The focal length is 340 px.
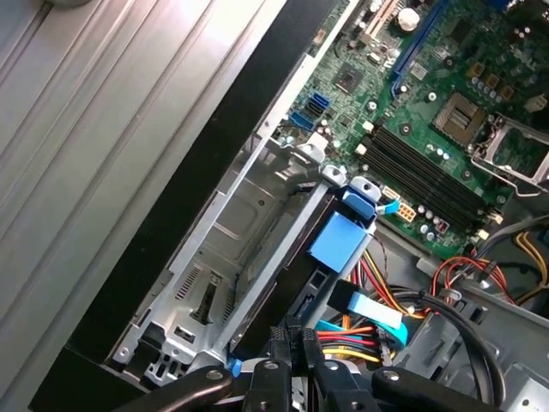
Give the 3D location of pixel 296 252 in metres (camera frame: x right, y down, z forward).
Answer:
(0.012, 0.022, 0.179)

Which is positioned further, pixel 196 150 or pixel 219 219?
pixel 219 219

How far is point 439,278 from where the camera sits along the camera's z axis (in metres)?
0.331

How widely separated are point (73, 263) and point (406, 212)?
0.319m

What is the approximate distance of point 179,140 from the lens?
322 millimetres

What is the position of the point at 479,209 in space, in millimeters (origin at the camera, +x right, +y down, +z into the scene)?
(194, -1, 319)

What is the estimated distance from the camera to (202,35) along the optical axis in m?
0.317

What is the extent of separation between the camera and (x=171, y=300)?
20.7cm

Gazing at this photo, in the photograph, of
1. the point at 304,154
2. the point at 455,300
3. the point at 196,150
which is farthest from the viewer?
the point at 455,300

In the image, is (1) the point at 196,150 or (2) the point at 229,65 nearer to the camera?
(1) the point at 196,150

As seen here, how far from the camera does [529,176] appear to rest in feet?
1.031

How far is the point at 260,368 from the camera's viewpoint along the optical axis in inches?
4.30

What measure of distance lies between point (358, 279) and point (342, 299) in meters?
0.109

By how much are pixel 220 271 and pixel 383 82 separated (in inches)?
9.19

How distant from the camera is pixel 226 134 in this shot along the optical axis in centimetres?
15.2

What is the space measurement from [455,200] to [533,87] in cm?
13.3

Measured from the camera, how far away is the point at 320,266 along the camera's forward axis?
7.11 inches
